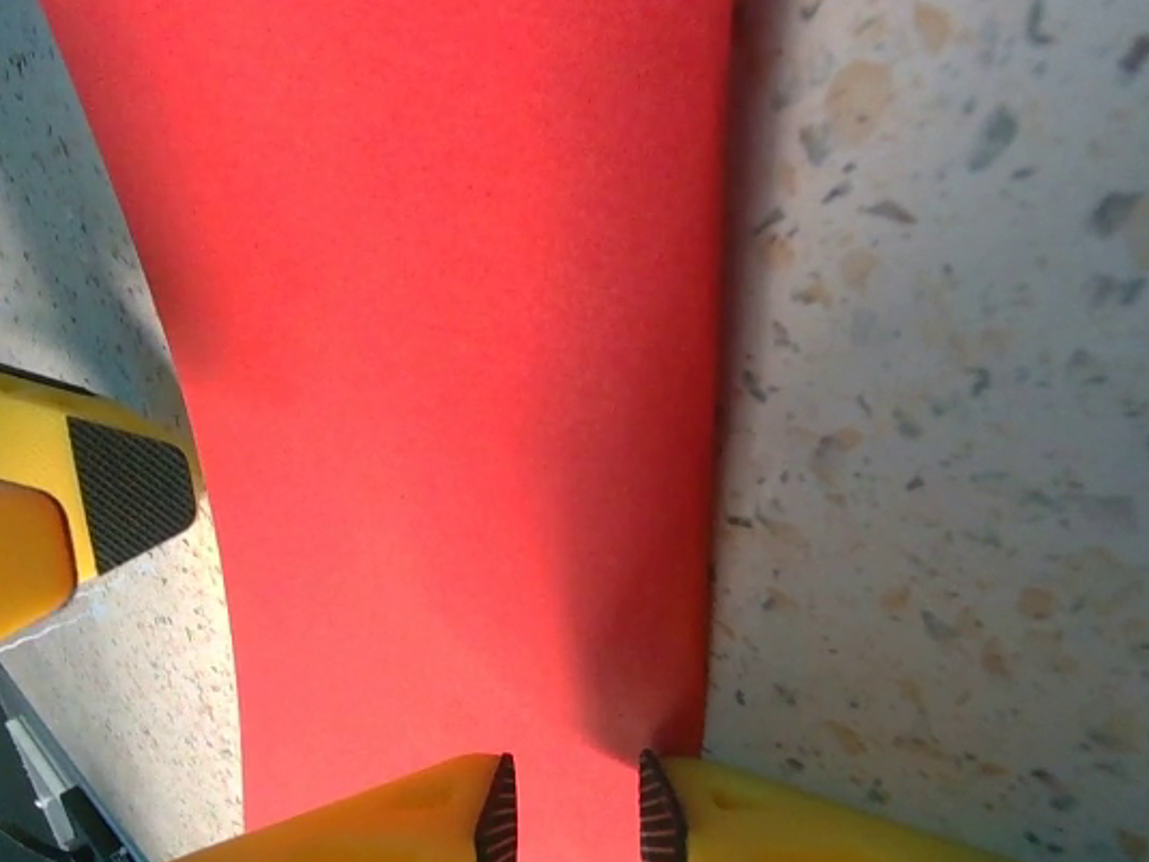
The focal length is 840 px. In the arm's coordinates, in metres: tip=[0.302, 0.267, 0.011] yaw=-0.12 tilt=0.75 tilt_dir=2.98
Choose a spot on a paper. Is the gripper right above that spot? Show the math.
Paper: pixel (439, 345)
Spot straight below the gripper: (606, 774)
Offset right in the picture ≈ -0.020 m
Offset up in the picture ≈ 0.048 m
Picture right, in the arm's axes = (cos(yaw), sin(yaw)) = (cos(-0.12), sin(-0.12)) = (0.993, -0.120)
Picture up, in the arm's axes = (-sin(yaw), cos(yaw)) = (0.120, 0.993)
Move = offset right * picture right + offset up * picture up = -0.020 * (0.993, -0.120) + 0.048 * (0.120, 0.993) = (-0.014, 0.050) m
Goal = tip + move = (0.302, 0.267) + (-0.014, 0.050) = (0.288, 0.317) m
Distance to move = sqrt((-0.014)^2 + 0.050^2) = 0.052 m
Lined up (within 0.02 m)? 0.052 >= 0.02, so no
